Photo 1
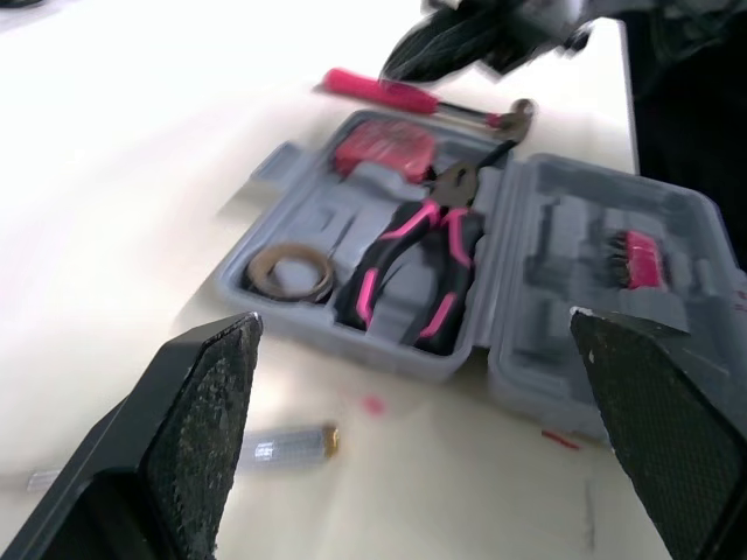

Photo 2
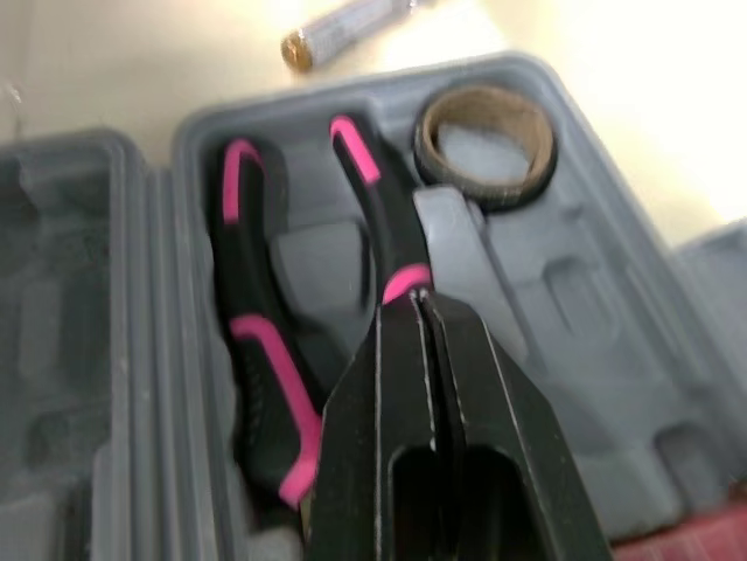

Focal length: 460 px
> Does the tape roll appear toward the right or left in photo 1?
left
